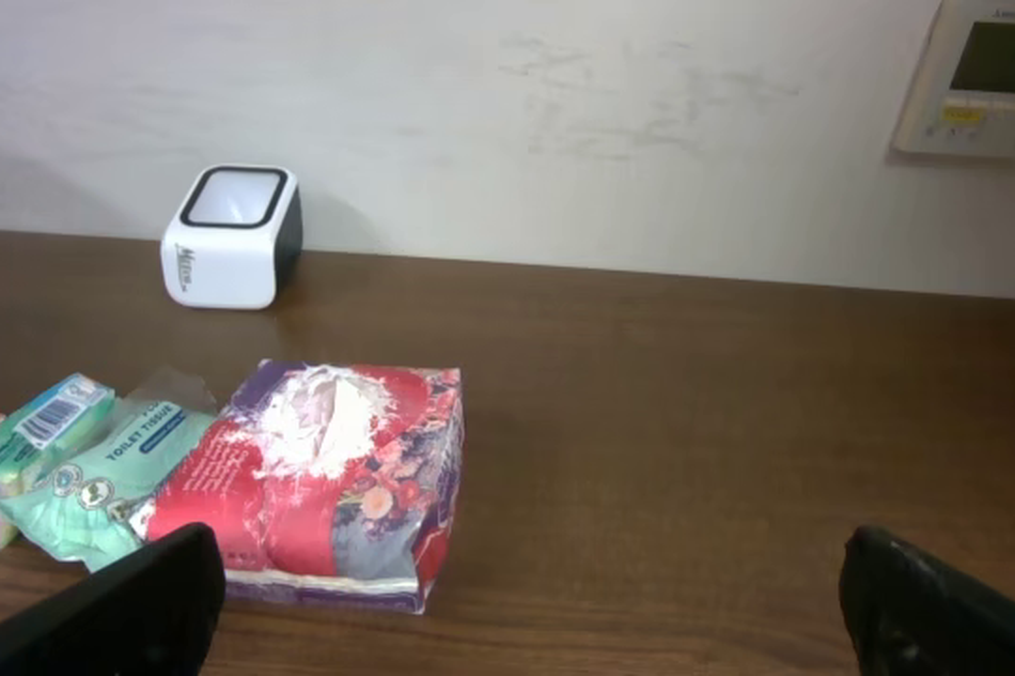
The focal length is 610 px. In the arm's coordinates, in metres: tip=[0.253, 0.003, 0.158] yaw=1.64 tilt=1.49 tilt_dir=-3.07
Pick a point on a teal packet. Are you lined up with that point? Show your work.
Teal packet: pixel (70, 515)
Where the gripper would land, going straight down: below the image
Gap right in the image ≈ -0.189 m
Gap up in the image ≈ 0.121 m
Image right, in the arm's axes = (cos(yaw), sin(yaw)) = (cos(1.64), sin(1.64)) = (-0.069, 0.998)
Image up, in the arm's axes = (-sin(yaw), cos(yaw)) = (-0.998, -0.069)
Move = gap right × image right + gap up × image up = -0.189 × (-0.069, 0.998) + 0.121 × (-0.998, -0.069) = (-0.108, -0.197) m
Target = tip + move = (0.253, 0.003) + (-0.108, -0.197) = (0.145, -0.194) m
Distance to move = √((-0.108)² + (-0.197)²) = 0.225 m
Lined up (within 0.02 m)? 0.225 ≥ 0.02, so no
